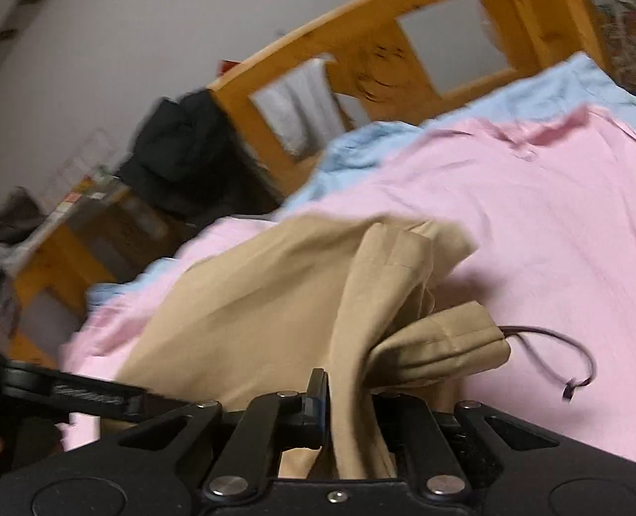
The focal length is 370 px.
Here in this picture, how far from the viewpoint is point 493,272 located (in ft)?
0.86

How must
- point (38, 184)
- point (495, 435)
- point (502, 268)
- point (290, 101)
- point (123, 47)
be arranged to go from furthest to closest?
point (38, 184) → point (123, 47) → point (290, 101) → point (502, 268) → point (495, 435)

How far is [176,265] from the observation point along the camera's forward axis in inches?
20.84

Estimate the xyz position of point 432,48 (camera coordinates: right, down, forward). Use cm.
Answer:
(51.3, -98.7, 145.8)

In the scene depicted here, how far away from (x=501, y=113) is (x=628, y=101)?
0.18m

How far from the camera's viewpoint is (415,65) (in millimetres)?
495

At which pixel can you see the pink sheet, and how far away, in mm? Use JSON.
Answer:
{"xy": [581, 246], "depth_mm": 227}

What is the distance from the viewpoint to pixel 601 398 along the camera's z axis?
5.69 inches

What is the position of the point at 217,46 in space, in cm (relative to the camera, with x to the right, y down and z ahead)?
(-60.4, -126.1, 187.4)

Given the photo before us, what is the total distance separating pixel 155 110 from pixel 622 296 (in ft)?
3.42

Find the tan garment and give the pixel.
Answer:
(255, 290)

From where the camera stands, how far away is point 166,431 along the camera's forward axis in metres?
0.07

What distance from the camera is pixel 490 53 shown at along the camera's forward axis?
4.688 ft

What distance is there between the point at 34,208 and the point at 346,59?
0.74 metres

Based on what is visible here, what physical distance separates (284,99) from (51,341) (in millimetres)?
800

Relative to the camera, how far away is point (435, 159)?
1.410 ft

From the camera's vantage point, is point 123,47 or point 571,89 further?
point 123,47

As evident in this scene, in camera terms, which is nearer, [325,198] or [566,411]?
[566,411]

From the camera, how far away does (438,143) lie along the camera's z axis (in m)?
0.45
